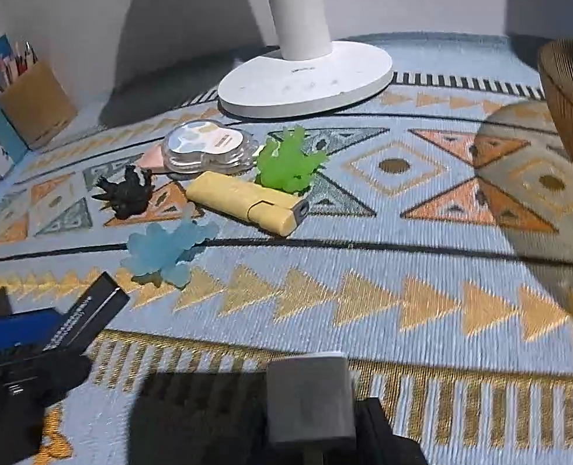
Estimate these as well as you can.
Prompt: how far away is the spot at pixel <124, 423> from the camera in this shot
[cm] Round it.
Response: Estimated at 13 centimeters.

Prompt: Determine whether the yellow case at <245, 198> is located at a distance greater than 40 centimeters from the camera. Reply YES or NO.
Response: NO

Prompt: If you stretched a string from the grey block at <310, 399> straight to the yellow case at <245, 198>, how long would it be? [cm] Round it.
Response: That's roughly 12 centimeters.

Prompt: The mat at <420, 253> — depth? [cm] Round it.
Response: It's roughly 16 centimeters from the lens.

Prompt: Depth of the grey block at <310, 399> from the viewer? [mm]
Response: Depth: 96 millimeters.

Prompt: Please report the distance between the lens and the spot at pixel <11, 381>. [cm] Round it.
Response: Looks like 11 centimeters.

